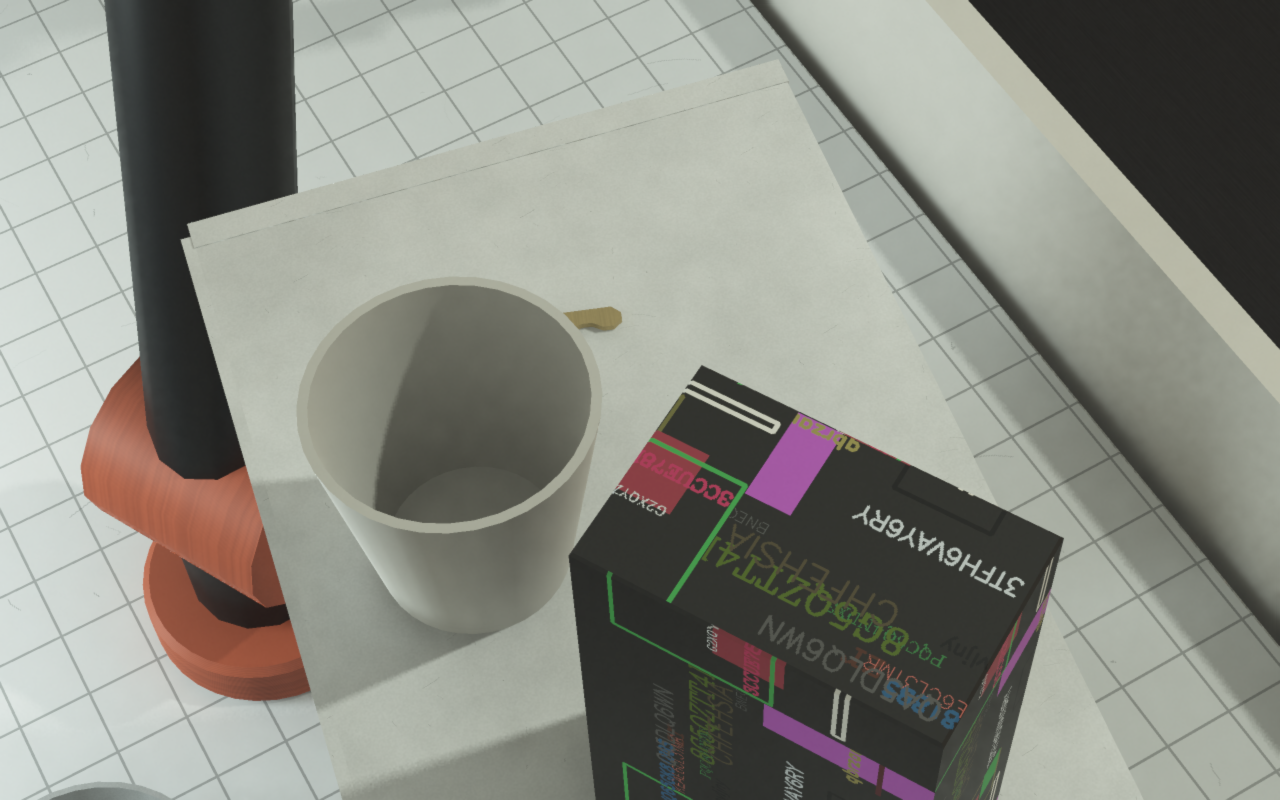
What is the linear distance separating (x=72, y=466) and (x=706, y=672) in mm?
839

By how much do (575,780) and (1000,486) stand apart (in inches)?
25.51

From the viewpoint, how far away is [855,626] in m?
0.500

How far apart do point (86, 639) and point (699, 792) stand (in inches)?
28.40

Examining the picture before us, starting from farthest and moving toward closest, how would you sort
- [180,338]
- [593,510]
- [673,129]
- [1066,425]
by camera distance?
[1066,425]
[180,338]
[673,129]
[593,510]

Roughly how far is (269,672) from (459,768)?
21.18 inches

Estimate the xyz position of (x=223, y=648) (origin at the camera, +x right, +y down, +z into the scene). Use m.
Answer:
(-0.215, 0.128, 1.186)

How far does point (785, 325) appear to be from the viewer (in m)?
0.743

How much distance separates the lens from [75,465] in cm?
129.1

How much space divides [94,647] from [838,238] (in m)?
0.616

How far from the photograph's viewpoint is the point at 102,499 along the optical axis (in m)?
1.119

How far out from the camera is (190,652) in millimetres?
1186

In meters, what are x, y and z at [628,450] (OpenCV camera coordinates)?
(-0.004, 0.016, 0.719)

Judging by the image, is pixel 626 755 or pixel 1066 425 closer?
pixel 626 755

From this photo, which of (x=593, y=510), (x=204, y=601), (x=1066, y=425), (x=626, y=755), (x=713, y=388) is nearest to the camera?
(x=713, y=388)

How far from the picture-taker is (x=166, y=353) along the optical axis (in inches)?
40.47

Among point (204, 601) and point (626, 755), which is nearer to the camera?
point (626, 755)

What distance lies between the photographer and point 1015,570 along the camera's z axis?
507mm

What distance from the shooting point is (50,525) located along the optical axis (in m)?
1.270

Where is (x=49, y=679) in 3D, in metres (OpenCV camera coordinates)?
(-0.313, 0.148, 1.218)

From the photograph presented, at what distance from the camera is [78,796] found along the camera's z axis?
45.14 inches

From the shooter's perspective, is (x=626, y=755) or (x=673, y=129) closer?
(x=626, y=755)

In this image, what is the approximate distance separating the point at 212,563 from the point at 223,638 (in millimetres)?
104
